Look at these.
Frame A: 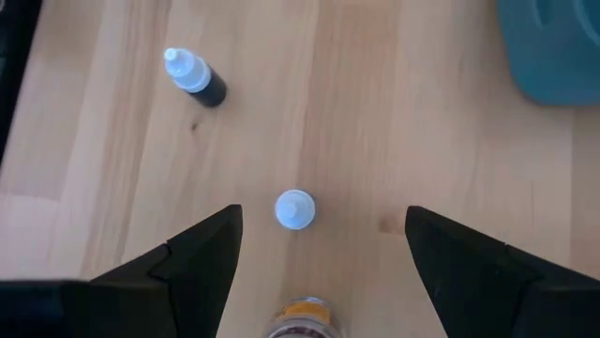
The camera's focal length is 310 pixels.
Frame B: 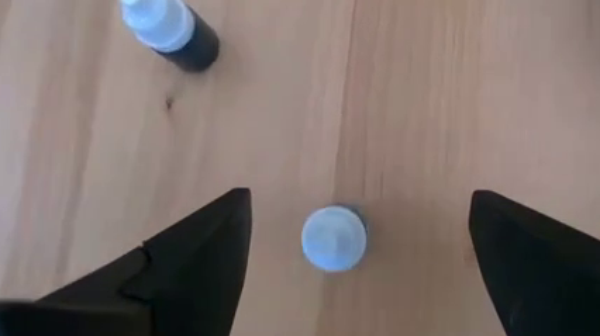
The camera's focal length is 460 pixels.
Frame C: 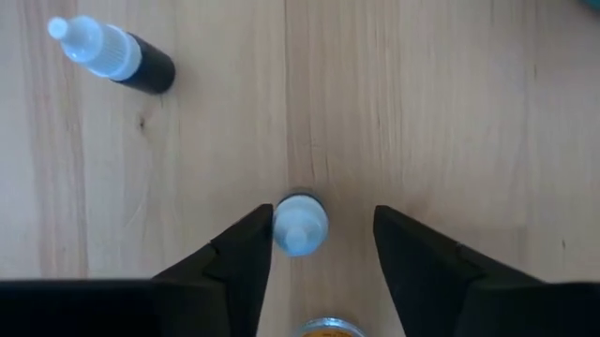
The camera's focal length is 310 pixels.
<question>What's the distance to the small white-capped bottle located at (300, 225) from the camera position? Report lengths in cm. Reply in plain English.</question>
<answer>The small white-capped bottle located at (300, 225) has a depth from the camera of 9.0 cm.</answer>
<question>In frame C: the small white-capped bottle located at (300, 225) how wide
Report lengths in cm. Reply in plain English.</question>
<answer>The estimated width of the small white-capped bottle located at (300, 225) is 1.8 cm.</answer>
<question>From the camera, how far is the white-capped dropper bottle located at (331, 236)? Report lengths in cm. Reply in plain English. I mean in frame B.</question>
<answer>The depth of the white-capped dropper bottle located at (331, 236) is 11.8 cm.</answer>
